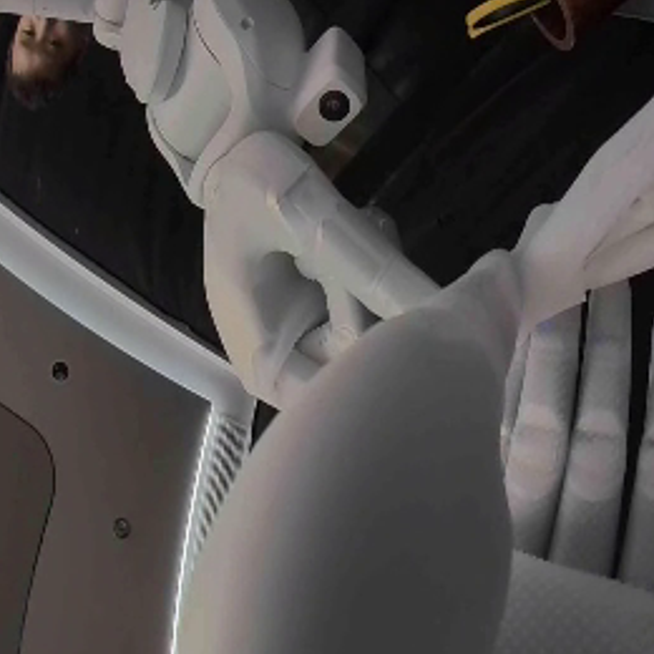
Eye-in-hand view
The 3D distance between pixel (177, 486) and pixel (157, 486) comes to 0.09 meters.
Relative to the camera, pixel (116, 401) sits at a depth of 1.38 meters.
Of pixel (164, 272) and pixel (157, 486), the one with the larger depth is pixel (164, 272).
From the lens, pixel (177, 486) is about 1.40 meters away.
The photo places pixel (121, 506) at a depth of 1.20 meters.
